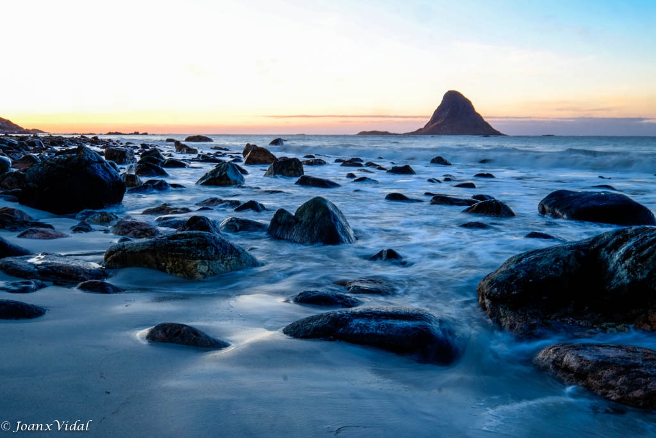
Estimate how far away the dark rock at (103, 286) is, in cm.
298.0
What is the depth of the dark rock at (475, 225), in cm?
598.8
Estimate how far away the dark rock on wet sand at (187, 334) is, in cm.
218.8
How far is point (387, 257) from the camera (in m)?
4.441
